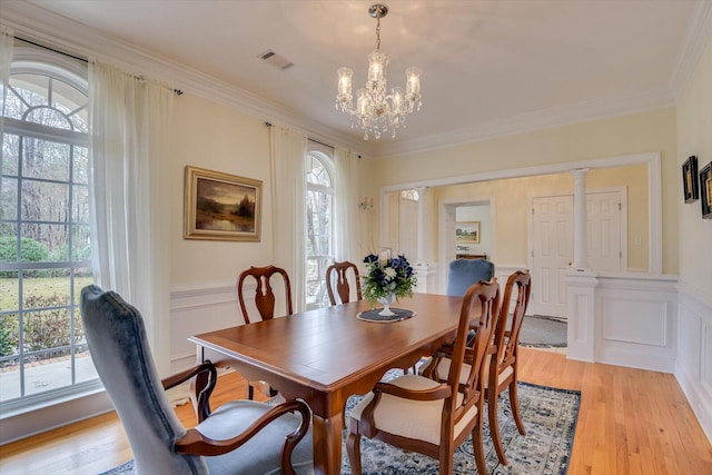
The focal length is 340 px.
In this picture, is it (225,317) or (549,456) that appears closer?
(549,456)

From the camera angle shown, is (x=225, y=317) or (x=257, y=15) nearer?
(x=257, y=15)

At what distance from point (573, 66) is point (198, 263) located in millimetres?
3680

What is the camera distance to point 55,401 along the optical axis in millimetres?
2336

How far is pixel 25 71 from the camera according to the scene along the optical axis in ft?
7.55

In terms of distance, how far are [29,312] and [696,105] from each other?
16.3ft

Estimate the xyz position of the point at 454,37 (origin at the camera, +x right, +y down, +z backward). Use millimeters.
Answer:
(713, -1451, -2494)

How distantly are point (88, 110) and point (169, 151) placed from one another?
1.91 feet

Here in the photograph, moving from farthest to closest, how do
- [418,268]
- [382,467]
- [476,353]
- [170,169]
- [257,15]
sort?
[418,268], [170,169], [257,15], [382,467], [476,353]

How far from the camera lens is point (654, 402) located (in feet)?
8.94

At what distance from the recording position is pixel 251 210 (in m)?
3.53

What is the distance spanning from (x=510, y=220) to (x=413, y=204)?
1745mm

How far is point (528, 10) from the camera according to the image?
7.24 feet

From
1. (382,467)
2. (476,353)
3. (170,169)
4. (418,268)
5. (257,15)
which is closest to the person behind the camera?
(476,353)

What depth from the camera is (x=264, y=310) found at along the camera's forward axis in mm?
2525

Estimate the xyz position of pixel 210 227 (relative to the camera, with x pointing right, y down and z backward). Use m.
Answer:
(-1.35, -0.09, -3.20)

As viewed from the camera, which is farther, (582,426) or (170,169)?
(170,169)

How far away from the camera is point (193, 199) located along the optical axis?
307 cm

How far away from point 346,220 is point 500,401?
2.74 metres

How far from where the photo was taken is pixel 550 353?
3.95 meters

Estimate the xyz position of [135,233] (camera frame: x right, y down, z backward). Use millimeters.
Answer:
(-1683, -34, -2623)

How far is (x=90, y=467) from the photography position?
191cm

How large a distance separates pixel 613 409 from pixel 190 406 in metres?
3.21
